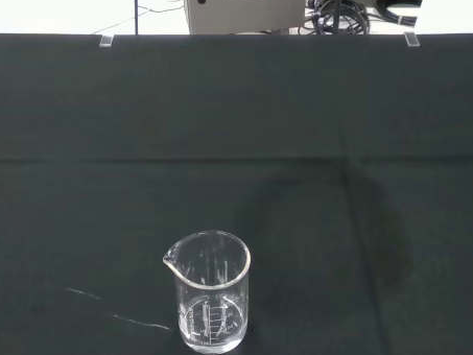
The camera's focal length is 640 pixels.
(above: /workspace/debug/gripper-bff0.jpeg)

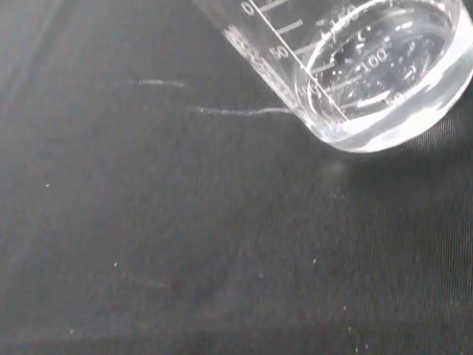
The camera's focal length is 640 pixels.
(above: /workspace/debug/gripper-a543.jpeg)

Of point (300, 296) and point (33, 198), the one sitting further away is point (33, 198).
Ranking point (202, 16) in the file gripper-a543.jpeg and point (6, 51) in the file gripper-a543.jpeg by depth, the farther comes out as point (6, 51) in the file gripper-a543.jpeg.
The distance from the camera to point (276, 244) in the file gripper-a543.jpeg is 21.6 cm.
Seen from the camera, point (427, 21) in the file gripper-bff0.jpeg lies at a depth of 185.9 cm.
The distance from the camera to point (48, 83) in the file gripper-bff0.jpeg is 93.9 cm.
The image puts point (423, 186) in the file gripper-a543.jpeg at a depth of 19.2 cm.
